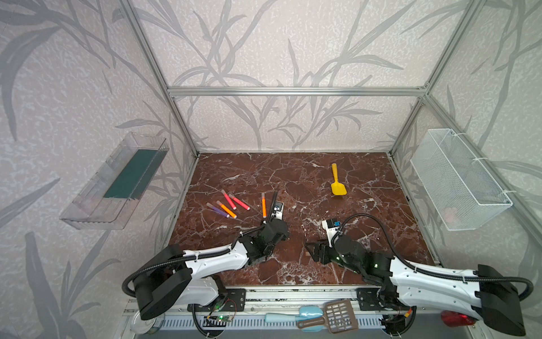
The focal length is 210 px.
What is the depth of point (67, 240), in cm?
54.9
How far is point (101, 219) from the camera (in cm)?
64.7
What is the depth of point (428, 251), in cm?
87.6
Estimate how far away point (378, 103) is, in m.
1.050
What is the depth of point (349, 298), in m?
0.769
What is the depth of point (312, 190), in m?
1.067
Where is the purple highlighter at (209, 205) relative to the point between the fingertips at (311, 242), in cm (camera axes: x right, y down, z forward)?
-46.4, -10.5, 21.4
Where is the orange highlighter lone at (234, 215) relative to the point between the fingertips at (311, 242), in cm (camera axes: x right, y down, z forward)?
-33.7, -6.4, 17.7
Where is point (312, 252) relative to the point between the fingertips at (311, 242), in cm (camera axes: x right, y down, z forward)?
-0.5, 1.3, -5.8
